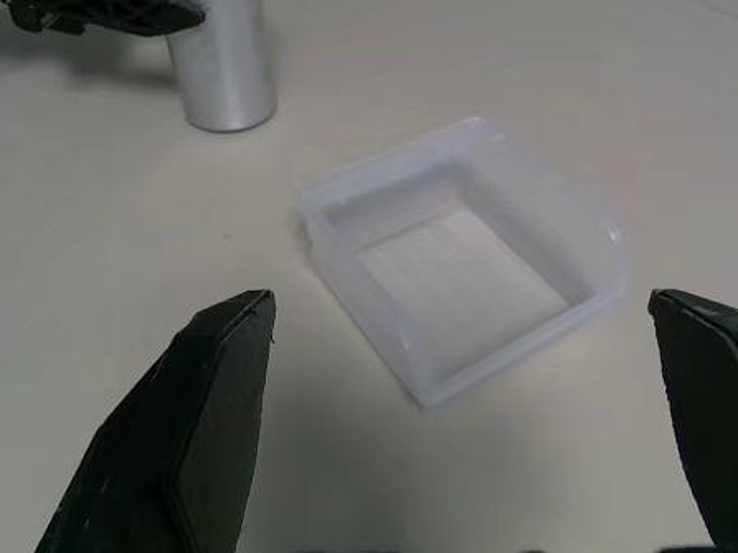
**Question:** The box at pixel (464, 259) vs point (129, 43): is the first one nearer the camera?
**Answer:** Yes

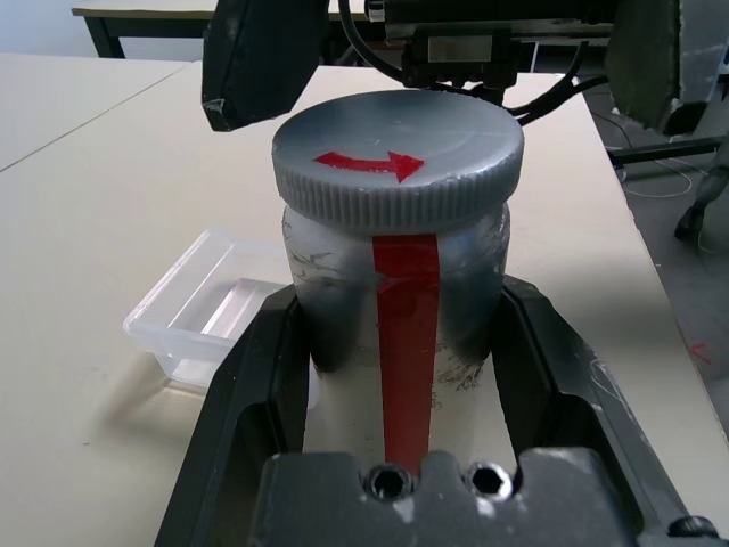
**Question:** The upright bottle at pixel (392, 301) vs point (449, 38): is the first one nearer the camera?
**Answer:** Yes

